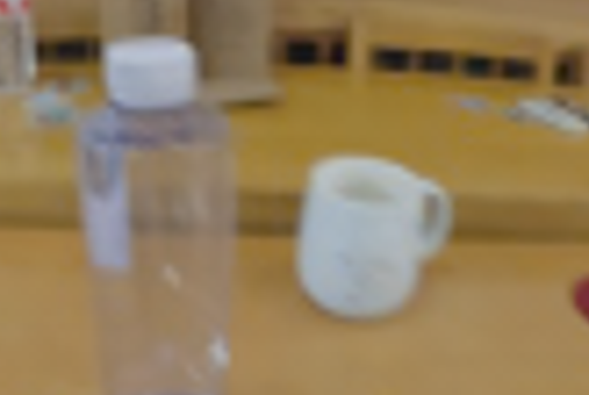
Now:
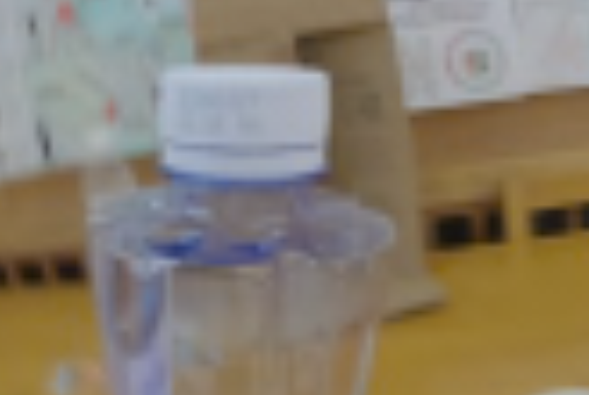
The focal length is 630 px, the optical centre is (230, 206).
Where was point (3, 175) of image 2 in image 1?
out of view
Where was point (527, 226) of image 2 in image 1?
[369, 58]
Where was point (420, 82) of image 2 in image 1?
out of view
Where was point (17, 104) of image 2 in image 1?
out of view
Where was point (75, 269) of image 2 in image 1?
out of view
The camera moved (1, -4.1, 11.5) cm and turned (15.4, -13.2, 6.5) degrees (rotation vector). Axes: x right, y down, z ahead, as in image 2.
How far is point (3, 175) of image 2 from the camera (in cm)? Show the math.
Same point in image 1: out of view, so can't triangulate
Estimated depth ≈ 99.0 cm
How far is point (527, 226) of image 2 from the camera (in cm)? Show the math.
Same point in image 1: (369, 58)
Lens distortion: too large to triangulate
Estimated depth ≈ 79.8 cm
